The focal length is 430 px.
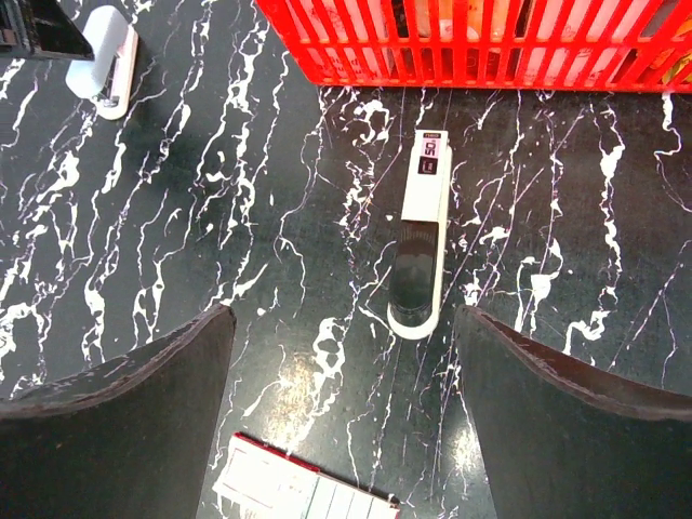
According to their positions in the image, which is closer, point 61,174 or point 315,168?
point 315,168

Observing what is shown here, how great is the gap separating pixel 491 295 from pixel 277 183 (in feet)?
0.648

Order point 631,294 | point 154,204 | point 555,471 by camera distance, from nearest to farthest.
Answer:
1. point 555,471
2. point 631,294
3. point 154,204

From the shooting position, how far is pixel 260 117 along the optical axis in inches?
15.19

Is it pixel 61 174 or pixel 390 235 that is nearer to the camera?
pixel 390 235

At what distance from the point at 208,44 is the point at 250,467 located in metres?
0.391

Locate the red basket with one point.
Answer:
(488, 43)

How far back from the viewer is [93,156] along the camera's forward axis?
41.4 centimetres

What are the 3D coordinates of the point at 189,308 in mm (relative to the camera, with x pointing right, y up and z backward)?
(-133, -37, -350)

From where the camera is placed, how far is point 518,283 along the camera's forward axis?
0.304 metres

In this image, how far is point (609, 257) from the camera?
296 mm

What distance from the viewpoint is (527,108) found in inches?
13.27

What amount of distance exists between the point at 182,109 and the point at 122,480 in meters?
0.399

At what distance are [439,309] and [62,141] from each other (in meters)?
0.410

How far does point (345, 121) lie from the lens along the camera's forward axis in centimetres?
36.7

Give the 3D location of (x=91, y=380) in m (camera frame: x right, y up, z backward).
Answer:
(-0.052, -0.023, -0.084)

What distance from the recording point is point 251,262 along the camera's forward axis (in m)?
0.350

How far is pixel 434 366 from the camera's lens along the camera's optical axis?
11.85 inches
